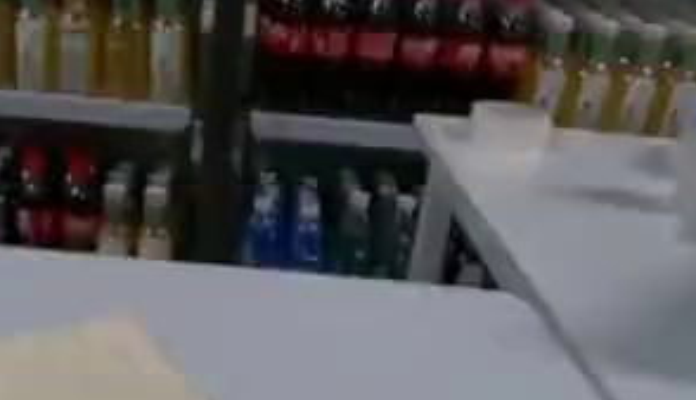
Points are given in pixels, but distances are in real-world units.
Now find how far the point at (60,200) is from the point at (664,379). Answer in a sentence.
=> The distance separating the point at (664,379) and the point at (60,200) is roughly 105.5 centimeters.
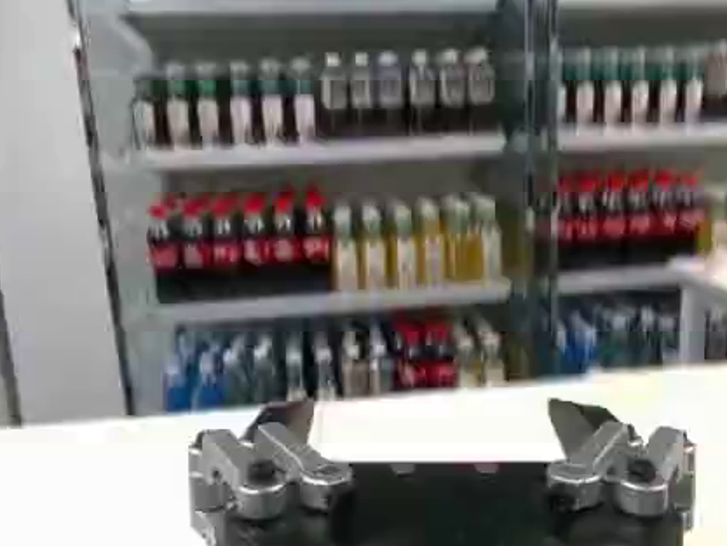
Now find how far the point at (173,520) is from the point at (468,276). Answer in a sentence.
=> The distance separating the point at (468,276) and the point at (173,520) is roughly 108.3 centimeters.
